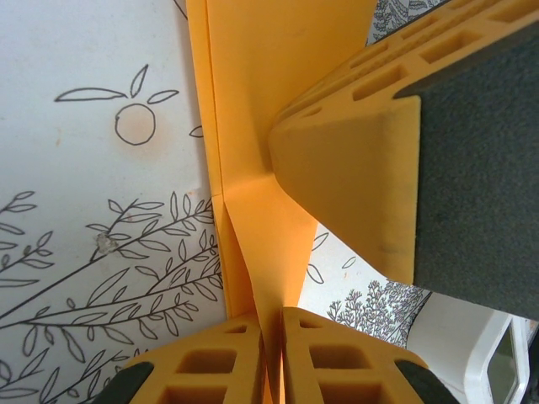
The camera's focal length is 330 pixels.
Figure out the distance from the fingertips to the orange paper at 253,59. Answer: 7.1 centimeters
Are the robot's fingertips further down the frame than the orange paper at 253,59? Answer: yes
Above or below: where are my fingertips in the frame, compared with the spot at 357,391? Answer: above
